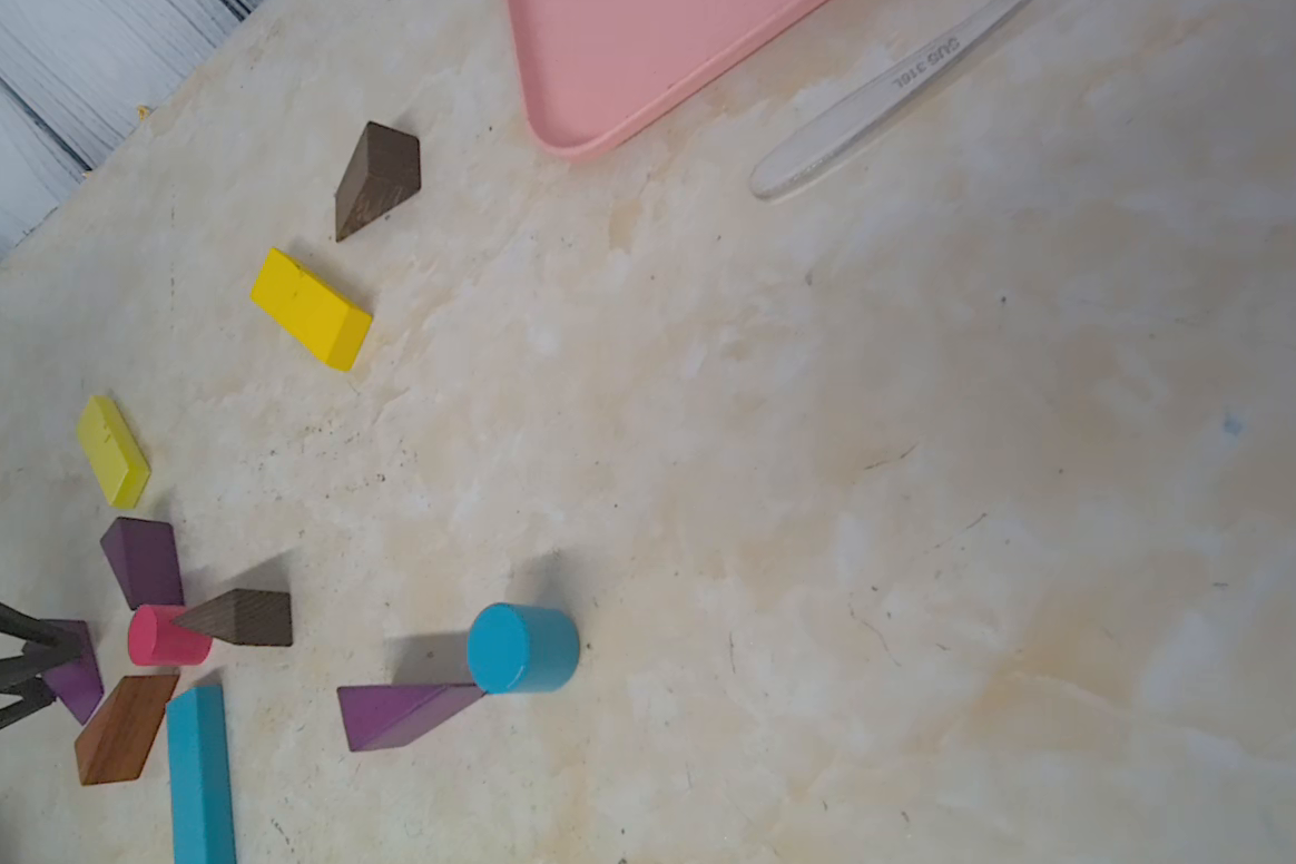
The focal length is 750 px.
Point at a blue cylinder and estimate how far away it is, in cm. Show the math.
Position in the image: (521, 641)
Edges: (468, 648), (579, 648)
Size in the image = 579 - 468 = 111 px
Real size ~ 3.9 cm
Depth = focal length * real size / size in the image = 750 * 3.9 / 111 = 26.4 cm
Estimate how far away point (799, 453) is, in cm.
23.7
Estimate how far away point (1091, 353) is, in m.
0.197
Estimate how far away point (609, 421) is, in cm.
28.2
